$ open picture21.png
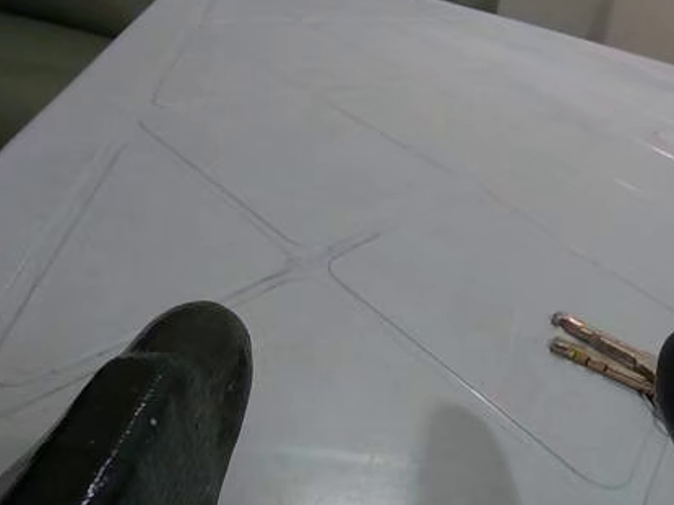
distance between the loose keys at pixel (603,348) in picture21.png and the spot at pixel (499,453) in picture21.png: 6.6cm
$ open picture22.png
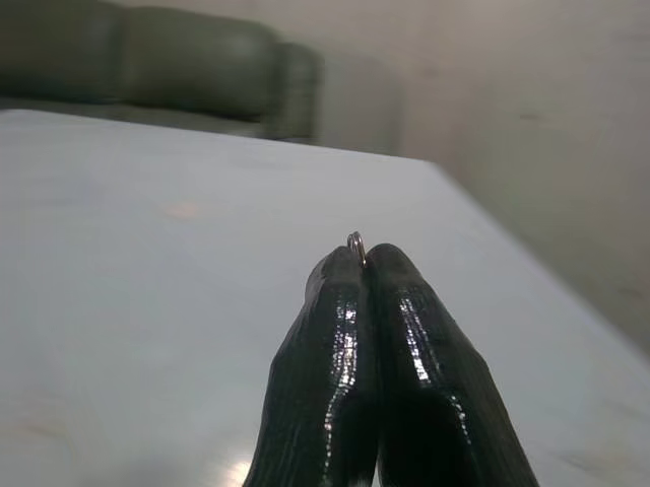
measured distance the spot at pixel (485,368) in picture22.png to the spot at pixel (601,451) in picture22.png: 18.6cm
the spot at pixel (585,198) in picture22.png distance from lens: 79.0cm
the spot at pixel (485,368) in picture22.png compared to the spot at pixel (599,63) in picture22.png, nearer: the spot at pixel (485,368) in picture22.png
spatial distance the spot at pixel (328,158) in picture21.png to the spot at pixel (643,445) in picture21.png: 17.0cm
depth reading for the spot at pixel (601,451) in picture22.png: 19.5cm
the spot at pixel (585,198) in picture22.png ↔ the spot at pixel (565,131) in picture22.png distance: 13.5cm
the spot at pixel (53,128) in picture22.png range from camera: 86.1cm
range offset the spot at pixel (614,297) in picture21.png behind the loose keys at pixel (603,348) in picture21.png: 3.5cm
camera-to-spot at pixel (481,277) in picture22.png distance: 35.7cm
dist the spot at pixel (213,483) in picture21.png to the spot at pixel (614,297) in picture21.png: 18.8cm
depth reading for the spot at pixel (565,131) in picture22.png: 79.5cm
